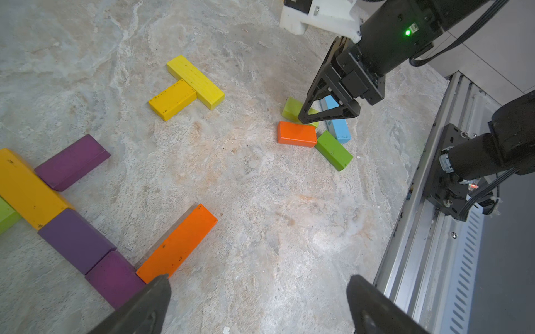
[request] Please estimate how far the purple block at (72, 162) lies from the long orange block at (178, 241).
a) 13.8 cm b) 1.5 cm c) 6.5 cm d) 3.1 cm
[reply] a
[request] Please estimate how far the dark green block at (333, 150) lies from the blue block at (337, 127).
a) 2.0 cm b) 4.4 cm c) 0.9 cm d) 9.7 cm
[reply] b
[request] What's the grasp width for the long orange block at (178, 241)?
a) 2.9 cm b) 4.4 cm
[reply] a
